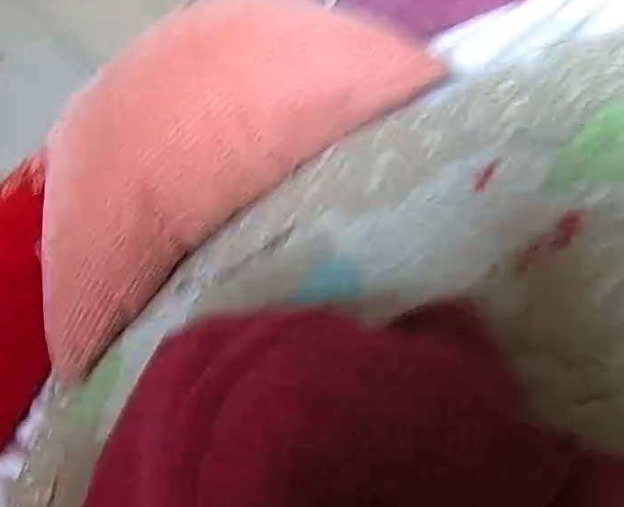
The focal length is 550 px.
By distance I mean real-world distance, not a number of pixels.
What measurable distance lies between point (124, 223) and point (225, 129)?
0.360ft

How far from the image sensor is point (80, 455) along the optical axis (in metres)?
0.39

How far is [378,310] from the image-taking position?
0.835ft

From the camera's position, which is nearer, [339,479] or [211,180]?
[339,479]

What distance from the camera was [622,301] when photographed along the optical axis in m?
0.17

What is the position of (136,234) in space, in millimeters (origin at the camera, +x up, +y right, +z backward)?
(21, -139, -429)

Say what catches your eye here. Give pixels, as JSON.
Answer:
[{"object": "dark red garment", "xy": [351, 458]}]

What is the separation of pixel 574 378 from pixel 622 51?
241 millimetres

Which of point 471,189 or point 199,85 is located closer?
point 471,189

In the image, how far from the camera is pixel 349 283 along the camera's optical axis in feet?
0.93

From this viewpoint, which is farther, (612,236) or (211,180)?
(211,180)

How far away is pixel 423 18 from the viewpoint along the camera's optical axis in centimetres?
49.9

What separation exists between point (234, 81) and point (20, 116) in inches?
69.35

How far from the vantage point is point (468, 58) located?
40.3cm

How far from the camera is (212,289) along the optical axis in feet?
1.23

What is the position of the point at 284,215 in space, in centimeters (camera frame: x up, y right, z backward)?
(2.6, -1.9, -38.0)

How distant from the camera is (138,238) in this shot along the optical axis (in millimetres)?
425

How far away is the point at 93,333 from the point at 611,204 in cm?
39.0
